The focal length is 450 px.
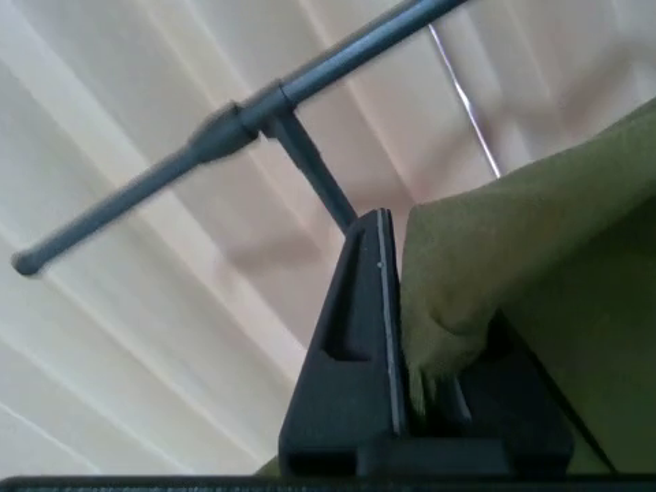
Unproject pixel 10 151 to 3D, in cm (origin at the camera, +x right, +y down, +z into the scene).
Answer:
(-40.9, -12.3, 61.0)

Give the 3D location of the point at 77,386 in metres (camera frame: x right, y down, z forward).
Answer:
(-0.451, 0.253, 0.842)

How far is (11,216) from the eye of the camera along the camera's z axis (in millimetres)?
659

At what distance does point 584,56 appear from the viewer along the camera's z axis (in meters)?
0.49

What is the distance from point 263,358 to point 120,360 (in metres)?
0.24

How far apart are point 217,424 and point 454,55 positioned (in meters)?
0.76

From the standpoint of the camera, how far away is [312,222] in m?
0.65

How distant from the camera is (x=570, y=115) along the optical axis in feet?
1.77

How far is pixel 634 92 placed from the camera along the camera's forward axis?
1.725ft

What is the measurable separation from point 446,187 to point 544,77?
0.594ft

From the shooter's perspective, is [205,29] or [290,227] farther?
[290,227]

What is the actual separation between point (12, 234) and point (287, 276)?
0.39 meters

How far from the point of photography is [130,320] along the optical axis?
73.2cm

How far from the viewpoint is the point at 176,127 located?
57.1cm

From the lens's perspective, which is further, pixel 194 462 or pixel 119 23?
pixel 194 462

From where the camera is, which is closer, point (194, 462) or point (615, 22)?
point (615, 22)

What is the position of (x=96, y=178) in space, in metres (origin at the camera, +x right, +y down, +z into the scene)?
(-0.312, -0.091, 0.629)

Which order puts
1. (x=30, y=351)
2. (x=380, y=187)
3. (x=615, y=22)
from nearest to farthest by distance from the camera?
(x=615, y=22) → (x=380, y=187) → (x=30, y=351)

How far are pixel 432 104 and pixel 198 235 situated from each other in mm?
352

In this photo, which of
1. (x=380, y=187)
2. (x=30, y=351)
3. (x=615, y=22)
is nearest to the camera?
(x=615, y=22)

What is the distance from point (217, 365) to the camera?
2.597ft

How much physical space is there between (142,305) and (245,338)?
167 millimetres

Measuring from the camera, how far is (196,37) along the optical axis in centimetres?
50.9
